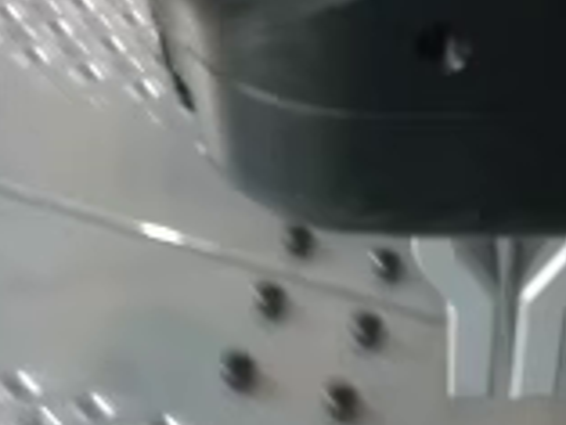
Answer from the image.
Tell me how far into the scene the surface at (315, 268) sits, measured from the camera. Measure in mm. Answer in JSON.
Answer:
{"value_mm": 347}
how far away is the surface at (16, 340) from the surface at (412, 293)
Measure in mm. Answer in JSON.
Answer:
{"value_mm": 118}
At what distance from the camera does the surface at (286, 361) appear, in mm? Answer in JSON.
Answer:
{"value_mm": 316}
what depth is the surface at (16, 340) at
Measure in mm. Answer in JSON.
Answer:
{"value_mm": 312}
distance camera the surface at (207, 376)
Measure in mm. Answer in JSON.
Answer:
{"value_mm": 309}
